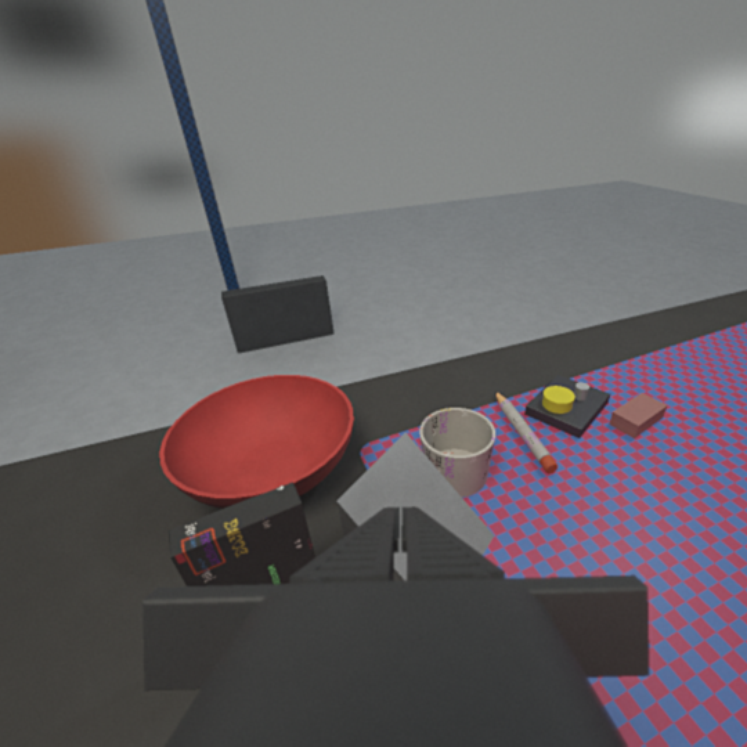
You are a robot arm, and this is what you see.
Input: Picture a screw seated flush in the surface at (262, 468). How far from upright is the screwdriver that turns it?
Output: 0°
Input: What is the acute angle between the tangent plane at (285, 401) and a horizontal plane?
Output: 55°
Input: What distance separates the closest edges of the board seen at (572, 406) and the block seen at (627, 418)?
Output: 1.3 centimetres
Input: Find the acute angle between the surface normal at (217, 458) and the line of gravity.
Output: 35°
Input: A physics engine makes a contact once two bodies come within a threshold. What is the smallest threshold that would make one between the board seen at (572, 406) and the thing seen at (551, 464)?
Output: 1.0 centimetres
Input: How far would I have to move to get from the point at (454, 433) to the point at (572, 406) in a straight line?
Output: 12.7 centimetres
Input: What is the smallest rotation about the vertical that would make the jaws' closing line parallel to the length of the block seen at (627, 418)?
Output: 34°
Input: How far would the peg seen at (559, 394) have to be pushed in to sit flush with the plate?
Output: 1.2 centimetres
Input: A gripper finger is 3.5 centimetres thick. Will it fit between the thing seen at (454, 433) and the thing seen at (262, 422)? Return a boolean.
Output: true
